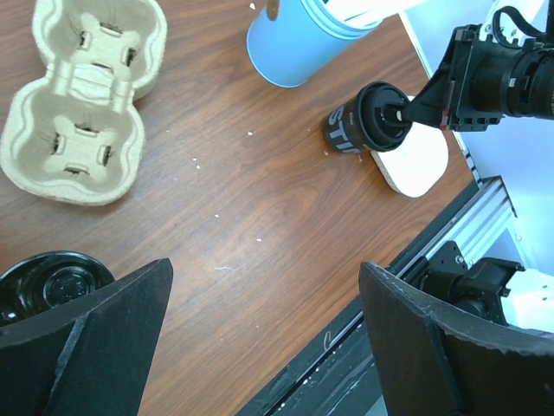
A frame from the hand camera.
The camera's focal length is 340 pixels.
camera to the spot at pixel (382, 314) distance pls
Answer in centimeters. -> That's 11.6 cm.
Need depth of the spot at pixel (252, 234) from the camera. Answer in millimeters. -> 441 mm.
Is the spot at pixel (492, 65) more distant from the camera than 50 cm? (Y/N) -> N
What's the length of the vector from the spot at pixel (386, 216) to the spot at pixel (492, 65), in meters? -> I'd say 0.279 m.
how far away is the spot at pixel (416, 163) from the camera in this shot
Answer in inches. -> Estimated at 22.8 in.
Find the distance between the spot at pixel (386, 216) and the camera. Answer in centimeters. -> Somewhere near 54.7 cm.
